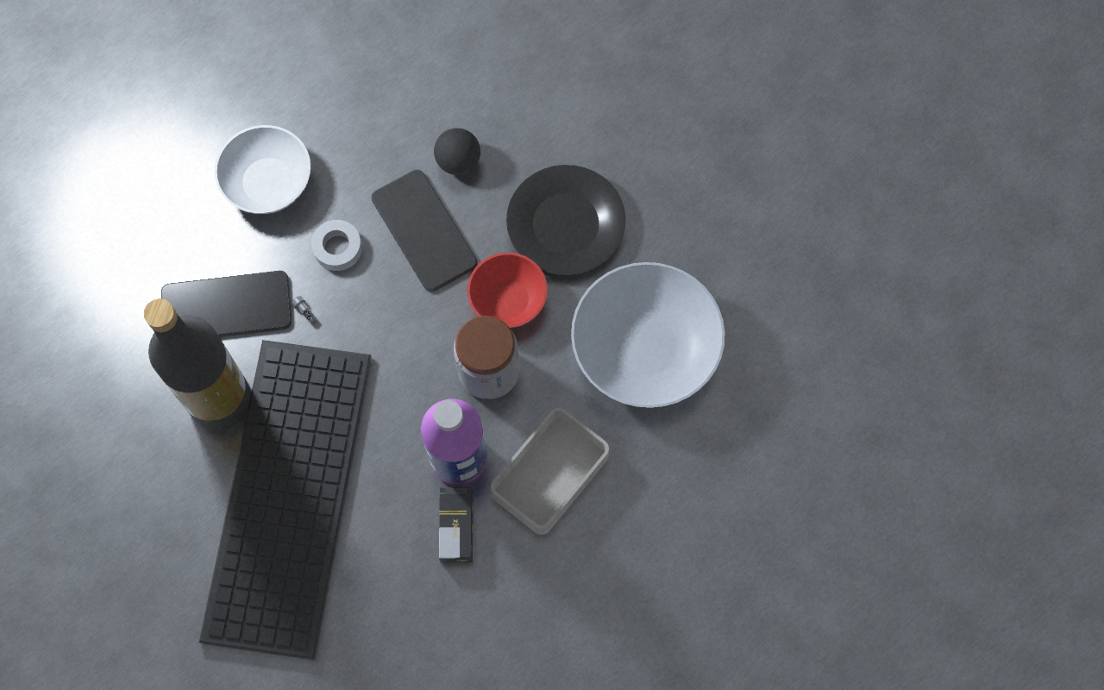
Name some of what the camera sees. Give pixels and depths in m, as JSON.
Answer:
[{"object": "bottle", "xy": [196, 366], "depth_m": 1.717}, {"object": "bolt", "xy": [303, 308], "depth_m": 1.938}]

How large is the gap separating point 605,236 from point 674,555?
15.45 inches

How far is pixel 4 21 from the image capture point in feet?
6.815

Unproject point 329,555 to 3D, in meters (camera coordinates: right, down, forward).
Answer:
(-0.250, 0.237, 1.843)

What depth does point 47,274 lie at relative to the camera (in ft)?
6.456

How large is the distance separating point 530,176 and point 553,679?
1.973 feet

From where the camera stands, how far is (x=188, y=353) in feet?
5.577

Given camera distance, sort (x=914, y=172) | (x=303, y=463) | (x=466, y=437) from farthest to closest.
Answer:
(x=914, y=172) → (x=303, y=463) → (x=466, y=437)

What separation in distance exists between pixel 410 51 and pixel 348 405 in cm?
47.4

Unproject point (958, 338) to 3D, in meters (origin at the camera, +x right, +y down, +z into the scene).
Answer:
(0.481, -0.008, 1.933)

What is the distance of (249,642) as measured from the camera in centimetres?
181.3

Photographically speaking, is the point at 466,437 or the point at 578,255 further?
the point at 578,255

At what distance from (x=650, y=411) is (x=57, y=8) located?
3.013 ft

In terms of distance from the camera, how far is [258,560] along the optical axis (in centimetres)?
183.9

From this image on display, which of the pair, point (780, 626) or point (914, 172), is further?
point (914, 172)

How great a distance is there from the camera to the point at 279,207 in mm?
1950

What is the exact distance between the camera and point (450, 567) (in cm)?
185.1

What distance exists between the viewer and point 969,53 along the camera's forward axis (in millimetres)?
2051
